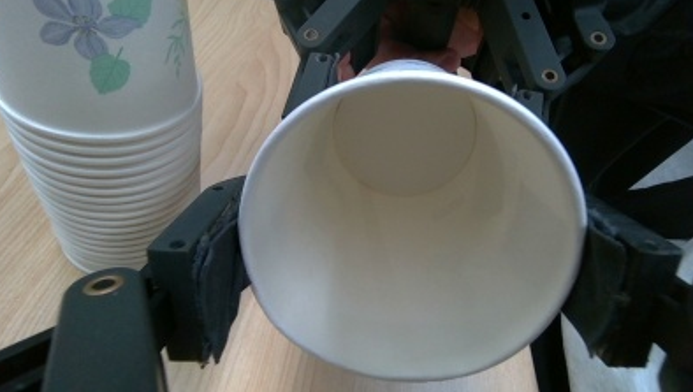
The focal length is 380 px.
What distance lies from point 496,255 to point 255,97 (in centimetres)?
28.7

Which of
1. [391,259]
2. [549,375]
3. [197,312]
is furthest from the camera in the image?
[549,375]

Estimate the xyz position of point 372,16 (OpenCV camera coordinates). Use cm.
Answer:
(1.0, -6.7, 14.3)

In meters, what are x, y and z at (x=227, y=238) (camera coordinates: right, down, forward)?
(-0.026, 0.009, 0.083)

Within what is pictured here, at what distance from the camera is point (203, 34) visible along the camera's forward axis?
383 millimetres

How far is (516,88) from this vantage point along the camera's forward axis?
127 millimetres

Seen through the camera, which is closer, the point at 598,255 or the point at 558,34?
the point at 598,255

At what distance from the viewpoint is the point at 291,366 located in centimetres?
19.8

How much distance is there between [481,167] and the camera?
13.1cm

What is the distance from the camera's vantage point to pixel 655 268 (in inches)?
2.64

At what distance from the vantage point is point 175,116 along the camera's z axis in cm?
15.1

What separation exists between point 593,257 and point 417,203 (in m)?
0.084

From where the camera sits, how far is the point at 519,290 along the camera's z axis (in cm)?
9.0

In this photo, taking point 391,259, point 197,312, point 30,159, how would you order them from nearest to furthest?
1. point 197,312
2. point 391,259
3. point 30,159

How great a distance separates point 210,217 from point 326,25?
0.270ft

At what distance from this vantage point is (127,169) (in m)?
0.150

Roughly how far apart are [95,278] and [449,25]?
0.167m

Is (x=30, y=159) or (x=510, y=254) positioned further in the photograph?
(x=30, y=159)

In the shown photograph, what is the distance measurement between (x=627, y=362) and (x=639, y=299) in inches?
0.57

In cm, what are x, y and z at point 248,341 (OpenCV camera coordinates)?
(-5.1, 7.7, 20.1)

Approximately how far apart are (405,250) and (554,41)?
89 millimetres

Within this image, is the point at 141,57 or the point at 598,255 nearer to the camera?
the point at 598,255

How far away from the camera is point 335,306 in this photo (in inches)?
3.86
